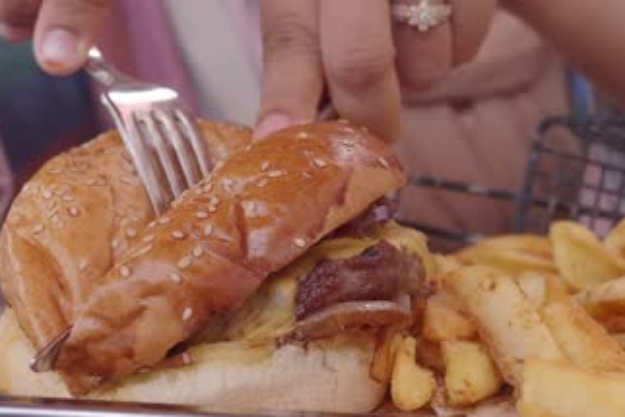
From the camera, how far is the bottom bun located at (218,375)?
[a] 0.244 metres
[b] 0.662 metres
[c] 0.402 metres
[c] 0.402 metres
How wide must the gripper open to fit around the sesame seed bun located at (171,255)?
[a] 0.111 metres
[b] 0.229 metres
[a] 0.111 metres
